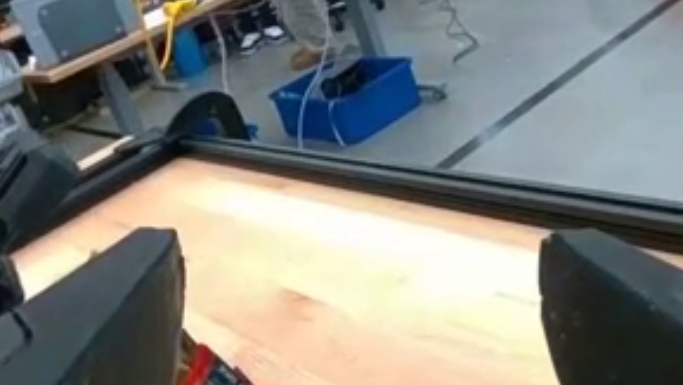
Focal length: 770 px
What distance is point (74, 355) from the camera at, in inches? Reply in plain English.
Point (74, 355) sits 2.6 inches from the camera.

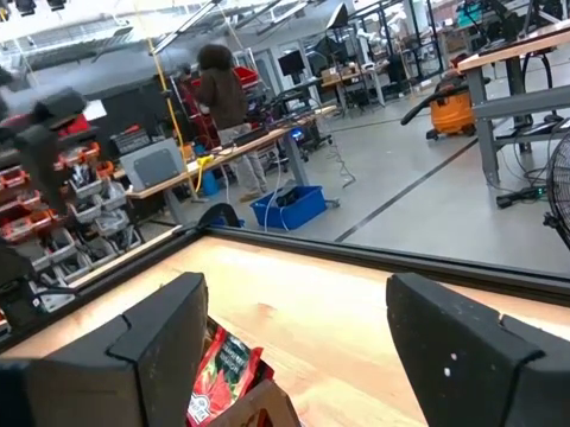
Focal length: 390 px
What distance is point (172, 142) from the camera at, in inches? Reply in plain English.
Point (172, 142) sits 95.6 inches from the camera.

